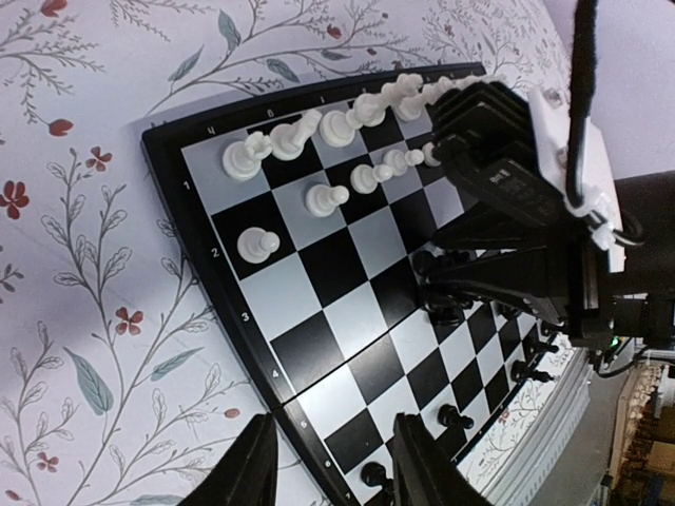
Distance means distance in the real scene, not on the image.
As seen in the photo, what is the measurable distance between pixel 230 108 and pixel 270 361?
12.0cm

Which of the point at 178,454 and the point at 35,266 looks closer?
the point at 35,266

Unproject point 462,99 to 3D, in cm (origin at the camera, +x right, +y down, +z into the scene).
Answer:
(3.8, -4.4, 9.7)

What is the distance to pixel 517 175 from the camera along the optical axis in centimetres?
9.0

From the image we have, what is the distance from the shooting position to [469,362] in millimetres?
235

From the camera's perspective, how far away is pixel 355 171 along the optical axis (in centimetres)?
18.5

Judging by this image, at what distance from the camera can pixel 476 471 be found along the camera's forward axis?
0.27 metres

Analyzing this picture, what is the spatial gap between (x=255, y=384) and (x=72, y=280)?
97 mm

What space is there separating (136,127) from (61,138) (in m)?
0.04

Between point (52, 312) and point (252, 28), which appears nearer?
point (52, 312)

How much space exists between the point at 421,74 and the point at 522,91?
0.20m

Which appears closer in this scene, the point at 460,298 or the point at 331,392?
the point at 331,392

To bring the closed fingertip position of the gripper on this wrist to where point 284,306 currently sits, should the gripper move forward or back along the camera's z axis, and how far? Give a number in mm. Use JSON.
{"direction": "forward", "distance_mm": 72}

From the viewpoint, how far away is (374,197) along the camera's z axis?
0.643 feet

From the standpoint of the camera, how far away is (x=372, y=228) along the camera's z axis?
19.4cm

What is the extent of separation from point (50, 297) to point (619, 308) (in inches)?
25.76

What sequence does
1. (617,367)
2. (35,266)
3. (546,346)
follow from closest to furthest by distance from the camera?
(35,266), (546,346), (617,367)

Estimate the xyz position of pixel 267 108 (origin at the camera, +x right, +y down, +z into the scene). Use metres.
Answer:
(-0.033, -0.068, 0.165)

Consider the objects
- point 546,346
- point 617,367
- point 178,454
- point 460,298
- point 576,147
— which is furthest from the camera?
point 617,367

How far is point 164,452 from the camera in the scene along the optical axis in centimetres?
14.4

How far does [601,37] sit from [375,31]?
1.644ft

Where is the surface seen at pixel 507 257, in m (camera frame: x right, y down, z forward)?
(0.084, 0.005, 0.161)

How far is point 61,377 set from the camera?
0.402ft

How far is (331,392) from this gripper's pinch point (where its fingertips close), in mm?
86

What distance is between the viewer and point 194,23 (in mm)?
161

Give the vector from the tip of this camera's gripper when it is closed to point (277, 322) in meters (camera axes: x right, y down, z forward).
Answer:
(-0.027, -0.017, 0.070)

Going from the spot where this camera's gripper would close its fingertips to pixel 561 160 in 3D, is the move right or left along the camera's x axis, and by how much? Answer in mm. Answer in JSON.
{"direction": "right", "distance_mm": 65}
